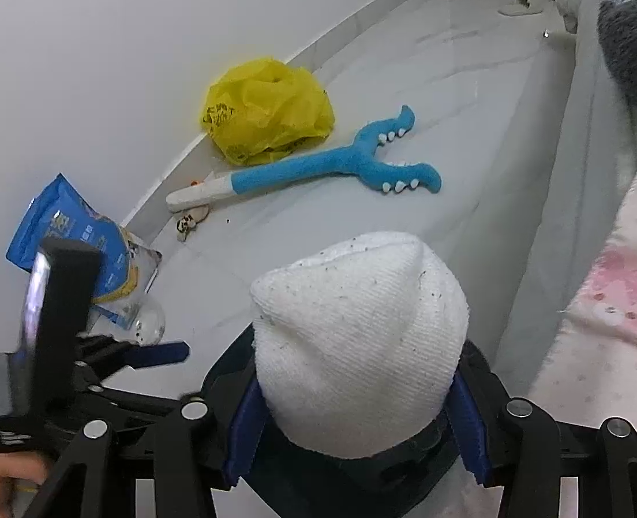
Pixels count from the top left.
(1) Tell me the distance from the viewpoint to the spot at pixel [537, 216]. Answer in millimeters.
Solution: Roughly 605 millimeters from the viewpoint.
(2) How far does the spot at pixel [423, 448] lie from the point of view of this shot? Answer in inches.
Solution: The camera is 18.1 inches from the spot at pixel [423, 448].
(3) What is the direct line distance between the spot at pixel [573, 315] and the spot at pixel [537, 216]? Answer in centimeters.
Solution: Around 58.0 centimeters.
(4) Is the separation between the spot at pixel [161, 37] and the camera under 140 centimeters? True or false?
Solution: True.
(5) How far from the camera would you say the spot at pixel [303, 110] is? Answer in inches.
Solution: Roughly 31.9 inches.
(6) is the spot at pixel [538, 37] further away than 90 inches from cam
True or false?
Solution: False.
